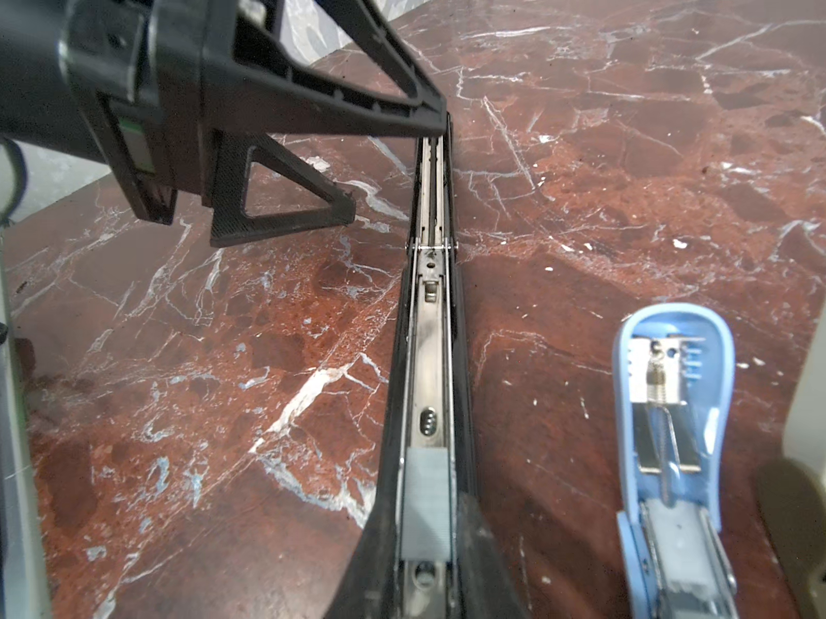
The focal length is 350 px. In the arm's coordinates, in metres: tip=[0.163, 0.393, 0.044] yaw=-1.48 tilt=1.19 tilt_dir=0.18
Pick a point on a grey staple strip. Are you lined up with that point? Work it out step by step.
Grey staple strip: at (424, 499)
Where the gripper would land if it went straight down: (417, 511)
Offset right in the picture ≈ 0.005 m
Offset up in the picture ≈ -0.001 m
Picture right, in the arm's axes = (cos(yaw), sin(yaw)) = (cos(-1.48), sin(-1.48)) = (0.091, -0.996)
Picture up, in the arm's axes = (-sin(yaw), cos(yaw)) = (0.996, 0.091)
Move = offset right × picture right + offset up × picture up = 0.005 × (0.091, -0.996) + (-0.001) × (0.996, 0.091) = (-0.001, -0.005) m
New position = tip + move = (0.163, 0.393) + (-0.001, -0.005) = (0.162, 0.388) m
Distance to move = √((-0.001)² + (-0.005)²) = 0.005 m
Lined up (within 0.02 m)? 0.005 < 0.02, so yes
